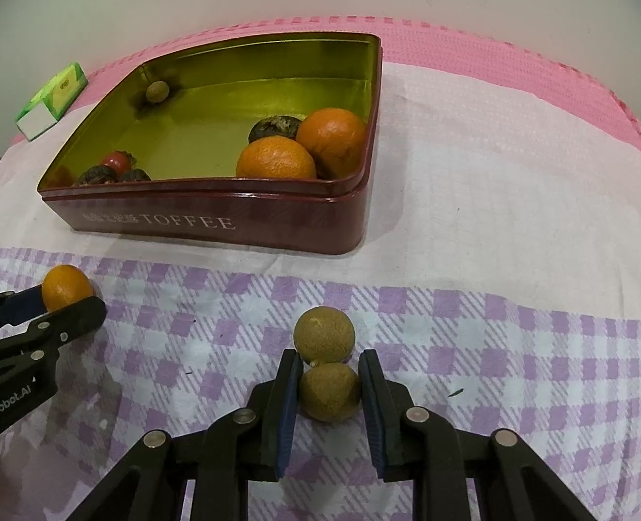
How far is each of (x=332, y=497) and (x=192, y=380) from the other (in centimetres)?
8.4

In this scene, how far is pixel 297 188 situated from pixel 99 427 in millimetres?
166

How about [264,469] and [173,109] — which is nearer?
[264,469]

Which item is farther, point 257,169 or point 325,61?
point 325,61

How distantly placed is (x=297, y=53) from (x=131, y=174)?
16.5 centimetres

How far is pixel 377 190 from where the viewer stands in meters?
0.17

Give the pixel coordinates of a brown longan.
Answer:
(330, 393)

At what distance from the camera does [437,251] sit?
0.15m

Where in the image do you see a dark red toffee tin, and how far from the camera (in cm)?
[214, 226], 14.5 cm

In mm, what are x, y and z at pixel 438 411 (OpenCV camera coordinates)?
(52, 65, 111)

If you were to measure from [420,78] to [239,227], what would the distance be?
22.5cm

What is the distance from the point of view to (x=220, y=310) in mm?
141

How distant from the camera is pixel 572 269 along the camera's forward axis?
136 mm

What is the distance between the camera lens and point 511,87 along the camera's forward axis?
0.23m

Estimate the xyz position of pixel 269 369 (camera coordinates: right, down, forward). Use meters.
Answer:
(-0.023, 0.048, 0.126)

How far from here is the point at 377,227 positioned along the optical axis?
6.15 inches

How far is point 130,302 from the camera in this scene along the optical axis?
148mm

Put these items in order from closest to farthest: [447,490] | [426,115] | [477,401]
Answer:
[447,490] < [477,401] < [426,115]

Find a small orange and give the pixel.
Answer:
[66, 286]

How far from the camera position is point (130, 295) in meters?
0.15
